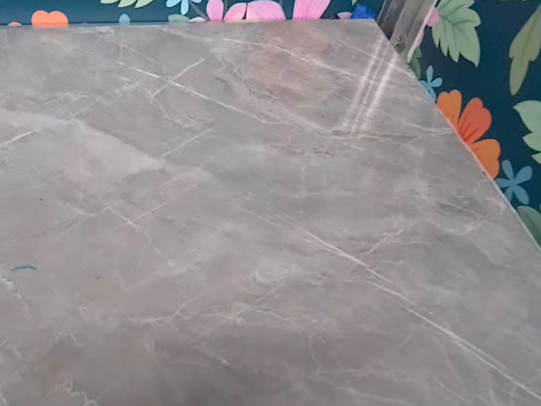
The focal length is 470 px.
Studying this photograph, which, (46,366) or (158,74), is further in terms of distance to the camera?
(158,74)

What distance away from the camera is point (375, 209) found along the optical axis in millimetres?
320

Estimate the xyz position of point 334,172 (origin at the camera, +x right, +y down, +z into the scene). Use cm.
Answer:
(3.9, -1.8, 33.6)

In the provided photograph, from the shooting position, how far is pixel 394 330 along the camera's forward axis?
26.4 centimetres

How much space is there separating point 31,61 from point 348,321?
0.293 m

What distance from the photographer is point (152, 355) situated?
22.0cm

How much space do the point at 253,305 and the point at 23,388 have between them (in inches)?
4.87

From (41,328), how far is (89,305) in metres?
0.026

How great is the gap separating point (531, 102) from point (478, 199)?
4.52 inches

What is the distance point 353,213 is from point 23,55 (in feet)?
0.896

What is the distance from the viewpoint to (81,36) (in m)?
0.379

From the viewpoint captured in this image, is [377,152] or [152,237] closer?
[152,237]

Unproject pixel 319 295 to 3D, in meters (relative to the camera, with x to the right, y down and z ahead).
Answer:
(0.025, 0.049, 0.268)

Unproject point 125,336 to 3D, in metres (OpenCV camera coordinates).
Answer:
(-0.073, 0.064, 0.223)

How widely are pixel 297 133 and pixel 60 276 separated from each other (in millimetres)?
195

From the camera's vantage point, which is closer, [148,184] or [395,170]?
[148,184]

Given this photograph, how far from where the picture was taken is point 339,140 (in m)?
0.359

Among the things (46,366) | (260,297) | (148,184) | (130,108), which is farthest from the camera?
(130,108)

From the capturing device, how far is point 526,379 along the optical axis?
10.36 inches

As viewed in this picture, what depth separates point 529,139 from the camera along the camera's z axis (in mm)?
418

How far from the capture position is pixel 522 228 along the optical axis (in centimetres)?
33.7

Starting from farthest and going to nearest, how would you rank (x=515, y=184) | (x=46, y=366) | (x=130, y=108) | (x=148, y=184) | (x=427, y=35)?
(x=427, y=35) → (x=515, y=184) → (x=130, y=108) → (x=148, y=184) → (x=46, y=366)

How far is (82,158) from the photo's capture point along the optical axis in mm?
294
